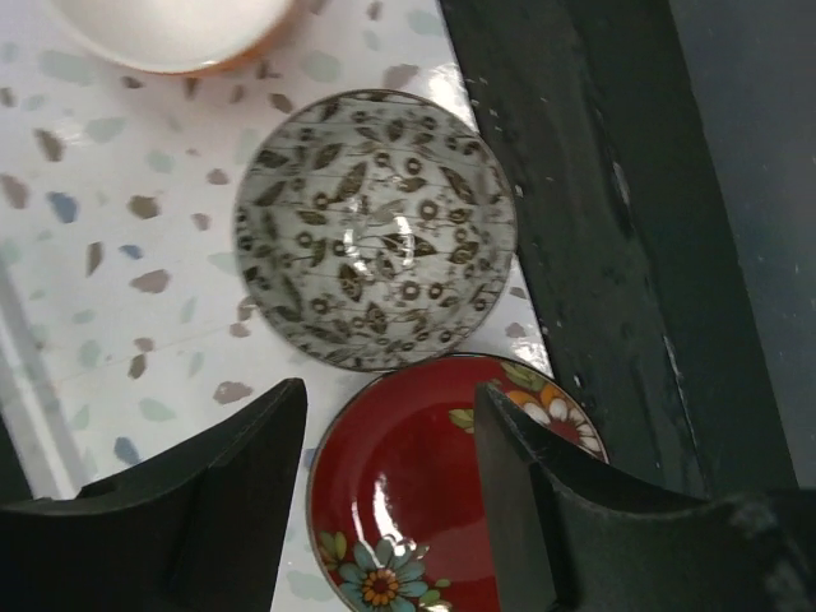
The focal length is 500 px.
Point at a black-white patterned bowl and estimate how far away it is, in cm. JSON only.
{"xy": [375, 216], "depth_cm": 25.3}
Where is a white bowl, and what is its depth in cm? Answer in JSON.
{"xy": [171, 37], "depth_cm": 25.4}
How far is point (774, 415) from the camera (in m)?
0.267
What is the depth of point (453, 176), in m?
0.233
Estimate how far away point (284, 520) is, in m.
0.123
